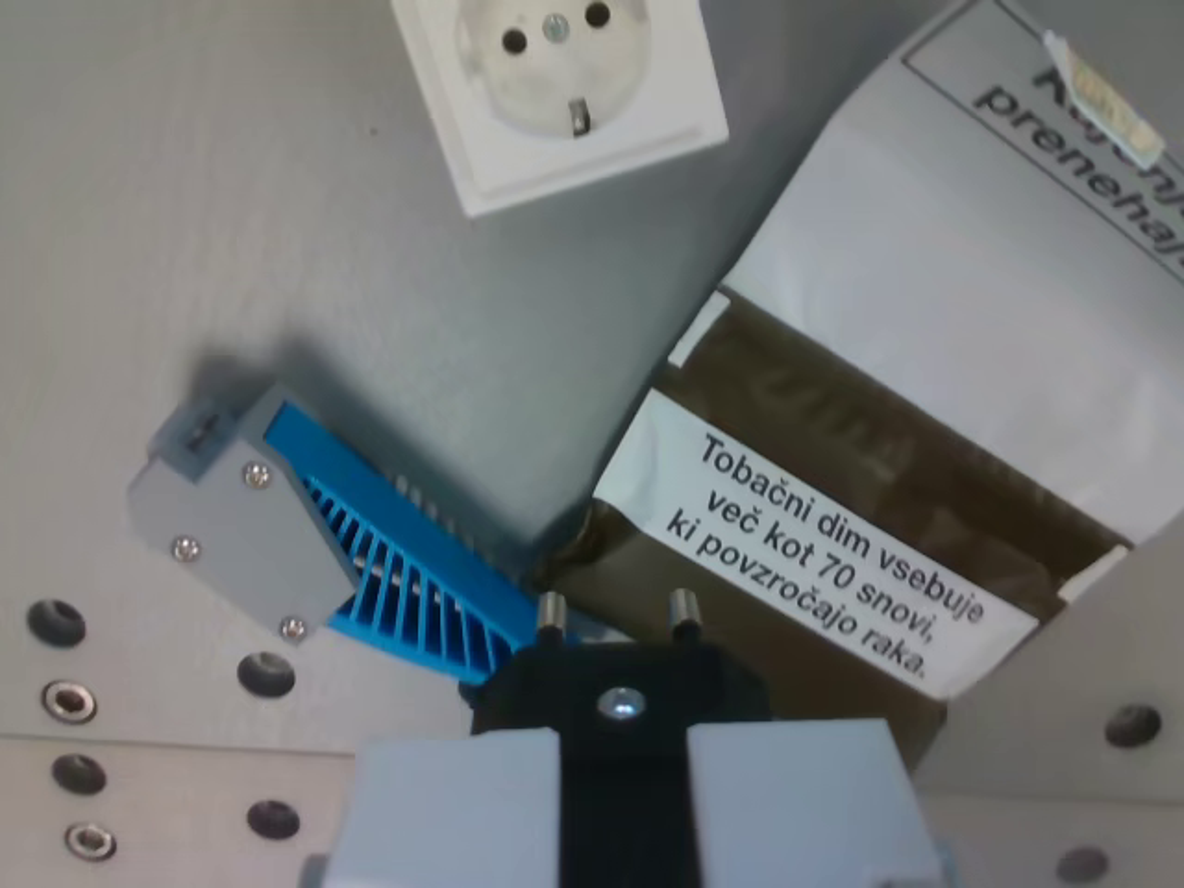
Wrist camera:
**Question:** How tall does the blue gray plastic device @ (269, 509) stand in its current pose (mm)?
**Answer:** 42

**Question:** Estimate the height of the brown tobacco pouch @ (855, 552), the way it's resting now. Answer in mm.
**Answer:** 16

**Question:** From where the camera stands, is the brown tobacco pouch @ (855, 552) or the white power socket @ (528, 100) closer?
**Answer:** white power socket

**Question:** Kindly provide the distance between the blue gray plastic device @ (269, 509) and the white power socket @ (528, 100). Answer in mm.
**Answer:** 122

